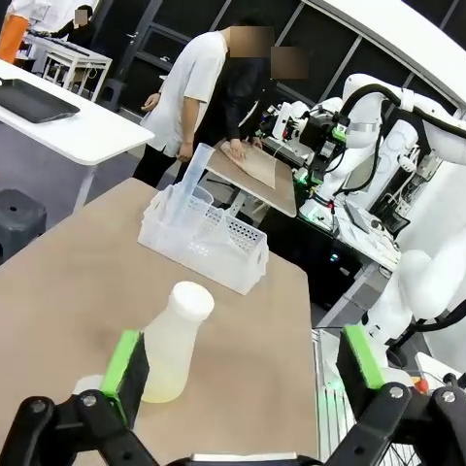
gripper aperture needed for the white cap @ x=190, y=298? Roughly is fine.
50 mm

What's the distance to the white cap @ x=190, y=298 from the camera position? Roughly is fine.
393 mm

